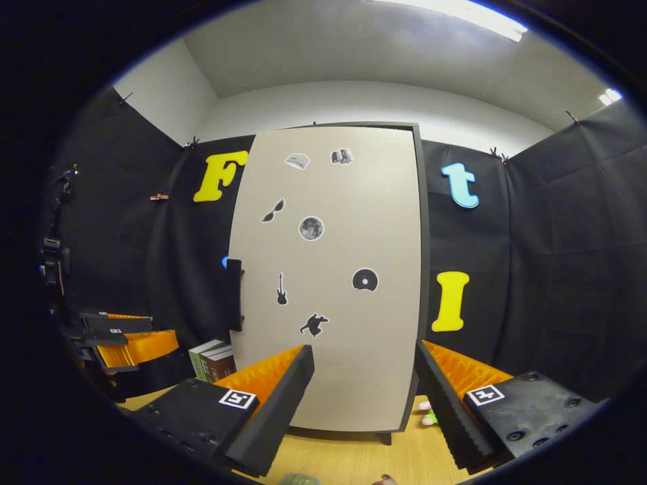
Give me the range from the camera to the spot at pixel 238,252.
Looks like 403 millimeters.
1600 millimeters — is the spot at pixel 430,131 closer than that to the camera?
yes
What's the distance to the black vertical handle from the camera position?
Around 376 millimeters.
